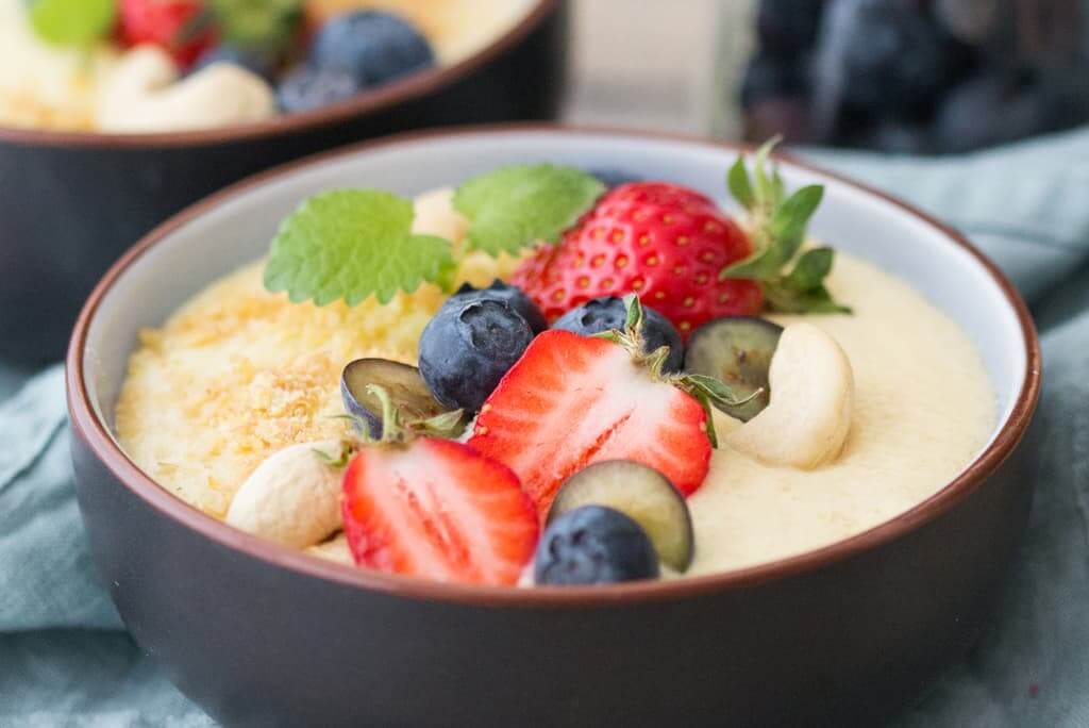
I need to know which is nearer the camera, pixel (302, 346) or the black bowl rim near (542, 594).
black bowl rim near (542, 594)
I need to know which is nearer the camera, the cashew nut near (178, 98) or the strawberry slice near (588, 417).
strawberry slice
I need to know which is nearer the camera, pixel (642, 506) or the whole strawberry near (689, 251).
pixel (642, 506)
